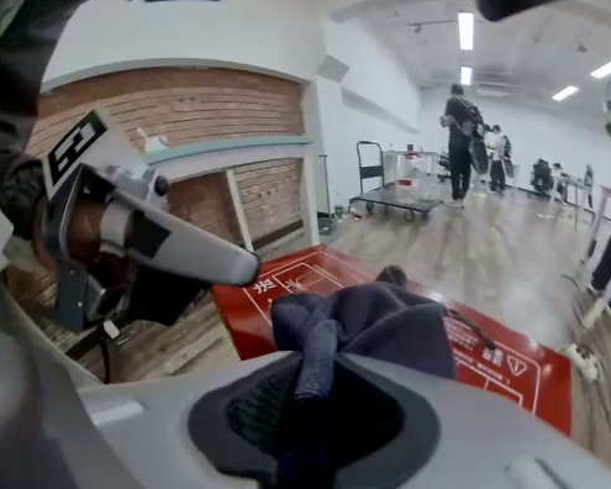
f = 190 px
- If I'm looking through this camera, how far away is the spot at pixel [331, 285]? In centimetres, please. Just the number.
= 21.0
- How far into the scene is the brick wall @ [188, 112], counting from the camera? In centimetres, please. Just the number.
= 98.5
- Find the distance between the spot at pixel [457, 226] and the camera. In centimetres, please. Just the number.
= 158.2
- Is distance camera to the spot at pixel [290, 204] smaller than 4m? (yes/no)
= Yes
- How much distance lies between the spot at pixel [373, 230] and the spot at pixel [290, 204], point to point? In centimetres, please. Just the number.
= 84.7
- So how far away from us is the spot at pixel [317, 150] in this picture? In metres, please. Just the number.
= 1.771
